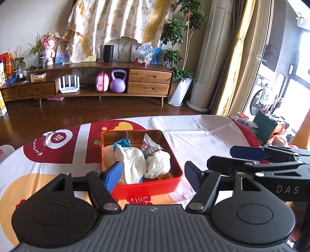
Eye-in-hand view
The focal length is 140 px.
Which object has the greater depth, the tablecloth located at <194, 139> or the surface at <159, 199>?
The tablecloth located at <194, 139> is the more distant one.
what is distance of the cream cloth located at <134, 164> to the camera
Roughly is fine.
About 32 cm.
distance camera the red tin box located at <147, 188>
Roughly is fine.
The red tin box located at <147, 188> sits about 29 cm away.
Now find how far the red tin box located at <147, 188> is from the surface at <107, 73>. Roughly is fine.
About 152 cm, straight-line.
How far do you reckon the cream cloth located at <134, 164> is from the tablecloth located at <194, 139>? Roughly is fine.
29 cm
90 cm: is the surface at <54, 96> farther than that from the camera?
yes
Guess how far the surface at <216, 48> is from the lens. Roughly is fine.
The camera is 146 cm from the surface at <216, 48>.
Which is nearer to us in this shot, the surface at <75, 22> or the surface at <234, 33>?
The surface at <75, 22> is the nearer one.
